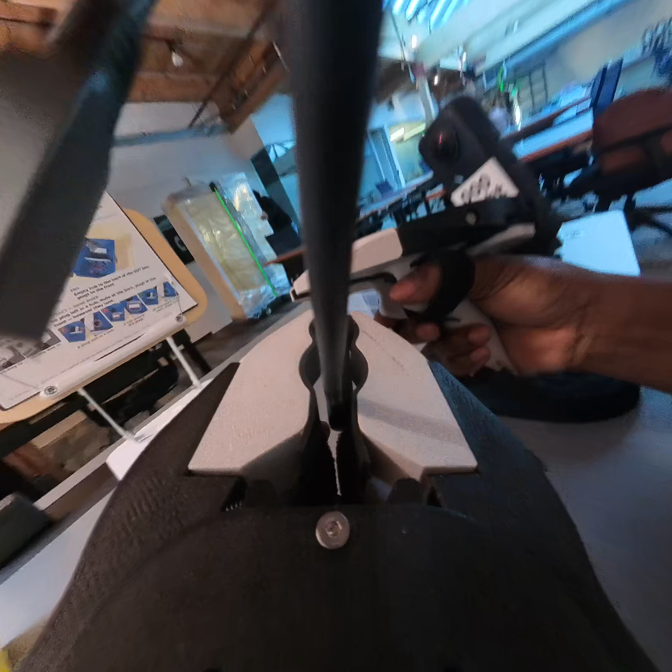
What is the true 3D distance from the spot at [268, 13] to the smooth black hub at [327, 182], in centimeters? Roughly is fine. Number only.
515

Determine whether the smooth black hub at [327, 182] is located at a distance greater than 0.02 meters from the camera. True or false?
True.

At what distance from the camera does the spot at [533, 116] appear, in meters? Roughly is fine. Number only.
4.88

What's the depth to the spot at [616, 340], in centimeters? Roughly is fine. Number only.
15

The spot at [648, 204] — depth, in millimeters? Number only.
2033

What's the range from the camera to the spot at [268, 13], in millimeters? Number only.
3375

